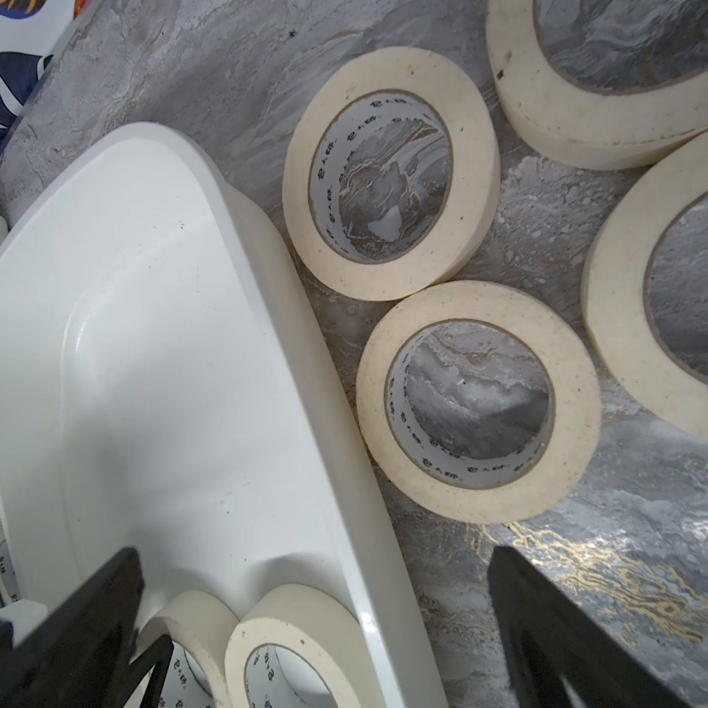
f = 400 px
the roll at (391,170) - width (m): 0.116
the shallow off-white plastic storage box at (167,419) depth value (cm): 35.2
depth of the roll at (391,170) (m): 0.238
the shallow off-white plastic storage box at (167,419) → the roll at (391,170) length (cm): 26.4
